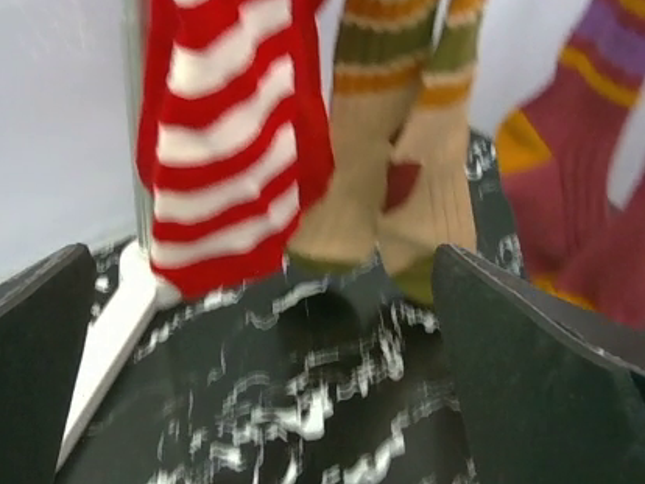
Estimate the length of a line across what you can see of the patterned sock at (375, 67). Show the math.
Actual size: about 4.9 cm
Endpoints: (336, 59), (416, 77)
Apparent size = sqrt((416 - 336)^2 + (77 - 59)^2) = 82 px
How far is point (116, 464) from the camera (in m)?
0.386
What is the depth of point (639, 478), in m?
0.065
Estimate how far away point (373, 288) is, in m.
0.519
